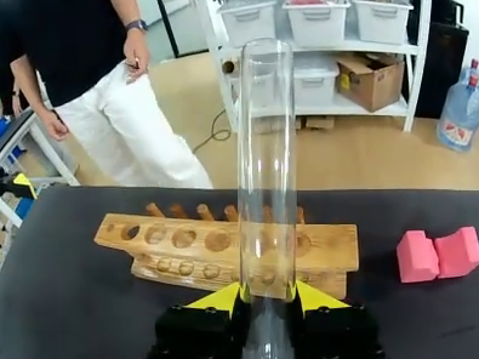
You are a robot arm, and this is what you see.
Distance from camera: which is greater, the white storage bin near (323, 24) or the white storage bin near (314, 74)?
The white storage bin near (314, 74) sits farther back.

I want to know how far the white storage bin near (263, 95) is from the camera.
Roughly 111 millimetres.

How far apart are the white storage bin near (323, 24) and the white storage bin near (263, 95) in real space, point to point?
Somewhere around 1148 millimetres.

